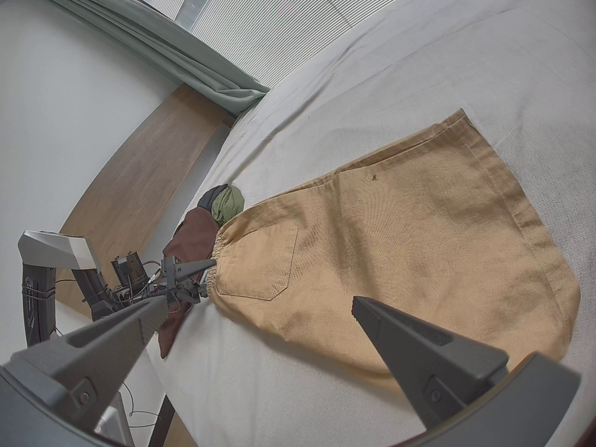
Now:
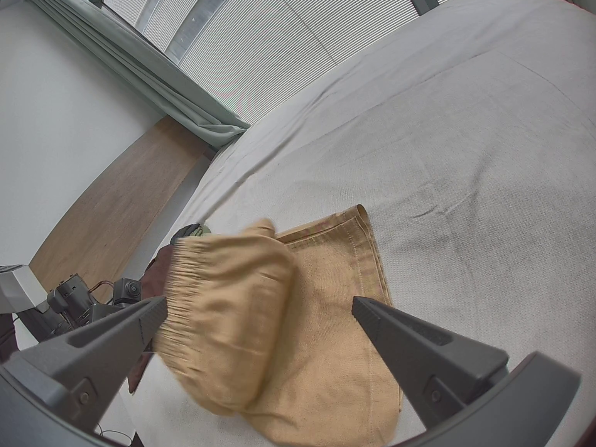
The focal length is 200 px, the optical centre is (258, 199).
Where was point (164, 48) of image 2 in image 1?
[173, 18]
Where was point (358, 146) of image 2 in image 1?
[396, 92]
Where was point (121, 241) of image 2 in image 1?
[146, 210]
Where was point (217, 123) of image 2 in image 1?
[236, 88]
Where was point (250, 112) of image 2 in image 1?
[268, 77]
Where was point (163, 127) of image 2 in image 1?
[180, 96]
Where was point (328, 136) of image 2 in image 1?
[361, 86]
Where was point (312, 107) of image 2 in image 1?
[338, 63]
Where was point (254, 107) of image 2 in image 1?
[271, 72]
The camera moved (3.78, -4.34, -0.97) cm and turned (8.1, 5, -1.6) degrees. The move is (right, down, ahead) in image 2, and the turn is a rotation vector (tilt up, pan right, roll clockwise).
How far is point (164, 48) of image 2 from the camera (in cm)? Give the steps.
In image 1: (173, 18)
Lens distortion: too large to triangulate
Estimated depth ≈ 104.5 cm
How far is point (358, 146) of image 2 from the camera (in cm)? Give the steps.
In image 1: (396, 92)
Lens distortion: too large to triangulate
Estimated depth ≈ 33.8 cm
